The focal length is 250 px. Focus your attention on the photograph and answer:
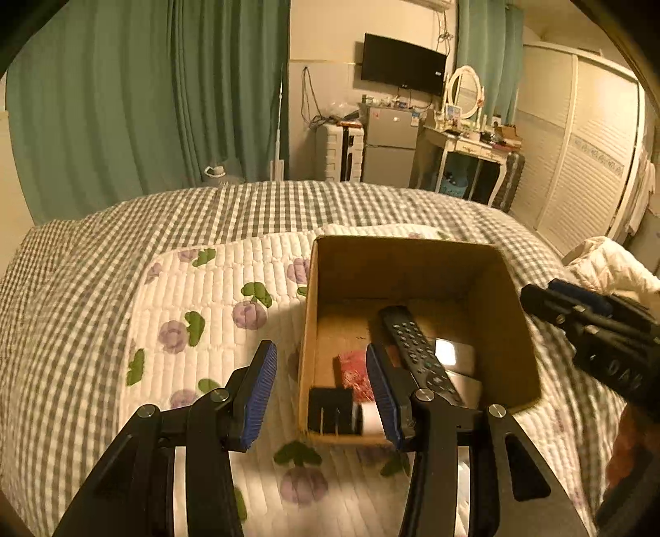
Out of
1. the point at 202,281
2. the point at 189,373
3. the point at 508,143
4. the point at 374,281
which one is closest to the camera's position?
the point at 189,373

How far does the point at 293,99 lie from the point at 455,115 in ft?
4.533

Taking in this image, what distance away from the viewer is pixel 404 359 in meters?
0.252

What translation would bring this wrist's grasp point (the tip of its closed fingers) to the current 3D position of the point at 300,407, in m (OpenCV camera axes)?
(-0.013, 0.049, 0.026)

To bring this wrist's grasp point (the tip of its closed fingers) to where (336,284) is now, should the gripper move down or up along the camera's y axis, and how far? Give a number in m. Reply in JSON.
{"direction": "up", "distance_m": 0.033}

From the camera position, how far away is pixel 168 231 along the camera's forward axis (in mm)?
395

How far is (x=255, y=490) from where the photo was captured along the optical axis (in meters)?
0.175

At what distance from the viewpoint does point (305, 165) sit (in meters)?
2.006

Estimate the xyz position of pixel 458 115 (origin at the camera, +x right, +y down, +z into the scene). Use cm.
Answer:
(121.1, -146.1, 160.8)

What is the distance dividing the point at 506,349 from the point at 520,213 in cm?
256.9

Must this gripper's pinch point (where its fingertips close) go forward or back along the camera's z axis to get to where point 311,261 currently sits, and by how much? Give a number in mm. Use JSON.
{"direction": "forward", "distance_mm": 98}

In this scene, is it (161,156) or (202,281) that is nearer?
(202,281)

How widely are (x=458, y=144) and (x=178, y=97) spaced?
7.314 feet

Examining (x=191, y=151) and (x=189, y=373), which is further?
(x=191, y=151)

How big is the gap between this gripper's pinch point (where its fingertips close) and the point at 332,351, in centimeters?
16.4

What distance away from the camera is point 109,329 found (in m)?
0.235

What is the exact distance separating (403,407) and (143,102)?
1846mm

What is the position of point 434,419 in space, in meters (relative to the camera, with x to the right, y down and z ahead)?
(0.036, 0.043, 0.065)

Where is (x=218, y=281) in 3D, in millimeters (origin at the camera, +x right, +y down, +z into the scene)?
(-142, -2, 337)

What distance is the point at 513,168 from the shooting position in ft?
5.464

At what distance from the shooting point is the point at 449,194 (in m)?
1.839

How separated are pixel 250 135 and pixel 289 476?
2208mm

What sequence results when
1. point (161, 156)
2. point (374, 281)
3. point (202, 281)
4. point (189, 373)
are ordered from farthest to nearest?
point (161, 156), point (202, 281), point (374, 281), point (189, 373)

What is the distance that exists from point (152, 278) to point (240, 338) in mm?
176

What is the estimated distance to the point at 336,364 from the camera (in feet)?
0.910

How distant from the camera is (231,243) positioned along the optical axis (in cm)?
39.1

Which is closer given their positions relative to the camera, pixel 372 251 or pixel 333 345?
pixel 372 251
